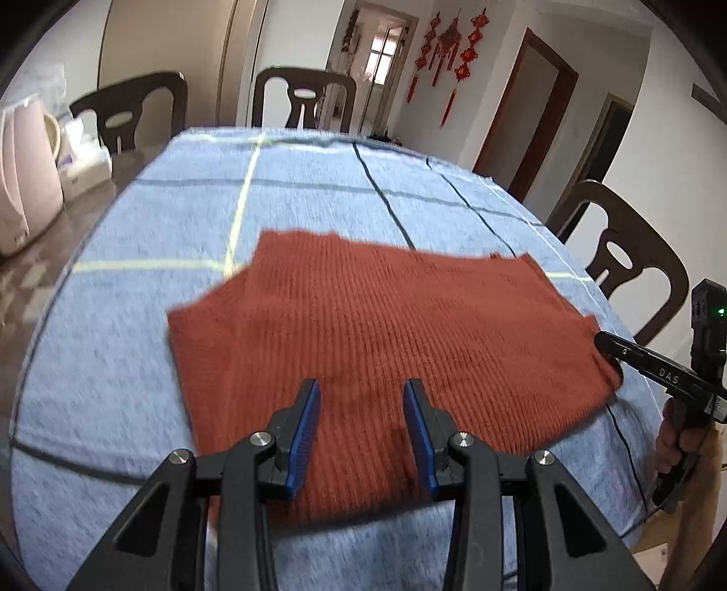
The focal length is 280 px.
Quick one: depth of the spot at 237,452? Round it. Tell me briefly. The scene depth at the spot at 237,452 is 7 centimeters.
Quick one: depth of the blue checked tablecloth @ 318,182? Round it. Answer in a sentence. The scene depth at the blue checked tablecloth @ 318,182 is 32 centimeters.
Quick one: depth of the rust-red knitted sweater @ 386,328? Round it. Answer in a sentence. The scene depth at the rust-red knitted sweater @ 386,328 is 17 centimeters.
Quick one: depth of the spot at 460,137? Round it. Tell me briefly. The scene depth at the spot at 460,137 is 194 centimeters.
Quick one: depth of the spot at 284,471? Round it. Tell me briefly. The scene depth at the spot at 284,471 is 7 centimeters.
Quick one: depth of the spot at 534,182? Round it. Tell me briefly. The scene depth at the spot at 534,182 is 229 centimeters.
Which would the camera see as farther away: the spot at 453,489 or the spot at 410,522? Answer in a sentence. For the spot at 453,489 versus the spot at 410,522, the deeper object is the spot at 410,522.
